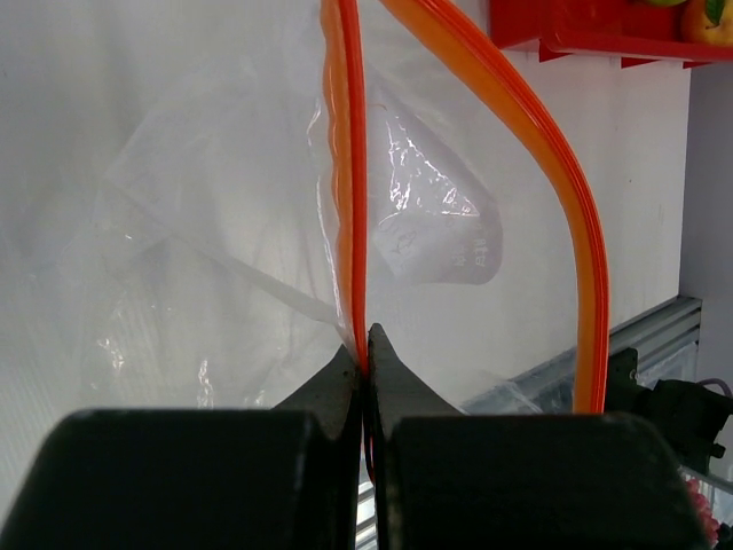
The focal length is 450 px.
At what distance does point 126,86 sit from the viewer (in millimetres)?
259

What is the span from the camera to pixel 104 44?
25.0 cm

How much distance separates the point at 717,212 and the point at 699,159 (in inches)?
3.31

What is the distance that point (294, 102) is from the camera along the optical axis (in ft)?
1.031

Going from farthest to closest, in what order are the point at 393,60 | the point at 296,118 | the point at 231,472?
the point at 393,60, the point at 296,118, the point at 231,472

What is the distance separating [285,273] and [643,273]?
0.523 m

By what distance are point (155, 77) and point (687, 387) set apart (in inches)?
23.12

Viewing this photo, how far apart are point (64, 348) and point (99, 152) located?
0.382 ft

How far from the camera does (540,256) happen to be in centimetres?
48.5

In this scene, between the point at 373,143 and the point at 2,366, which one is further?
the point at 373,143

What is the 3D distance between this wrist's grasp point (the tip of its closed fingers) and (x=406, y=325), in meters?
0.252

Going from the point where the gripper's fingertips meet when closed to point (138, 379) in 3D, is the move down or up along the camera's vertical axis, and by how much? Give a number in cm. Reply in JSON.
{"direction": "down", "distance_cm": 4.7}

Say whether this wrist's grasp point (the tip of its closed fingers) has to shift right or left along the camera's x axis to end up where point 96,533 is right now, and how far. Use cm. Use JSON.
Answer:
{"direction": "left", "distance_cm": 1.6}

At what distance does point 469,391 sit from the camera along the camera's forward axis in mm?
457

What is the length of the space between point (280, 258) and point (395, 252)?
0.340ft

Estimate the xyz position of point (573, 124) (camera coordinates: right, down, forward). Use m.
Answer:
(0.219, -0.167, 0.481)

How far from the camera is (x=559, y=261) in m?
0.506

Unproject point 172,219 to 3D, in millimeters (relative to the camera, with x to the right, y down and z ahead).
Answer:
(-125, -37, 282)

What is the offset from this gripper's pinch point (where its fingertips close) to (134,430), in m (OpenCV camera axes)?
(-0.016, -0.006, -0.115)

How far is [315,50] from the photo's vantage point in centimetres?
31.7

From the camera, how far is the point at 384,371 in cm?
10.1

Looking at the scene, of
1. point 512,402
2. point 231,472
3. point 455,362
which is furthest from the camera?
point 512,402

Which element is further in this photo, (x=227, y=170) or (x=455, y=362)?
(x=455, y=362)

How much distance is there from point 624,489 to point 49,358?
307mm

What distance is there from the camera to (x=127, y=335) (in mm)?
276

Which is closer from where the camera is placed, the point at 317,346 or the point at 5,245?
the point at 5,245

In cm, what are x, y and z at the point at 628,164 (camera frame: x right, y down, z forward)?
(32.0, -14.2, 55.1)
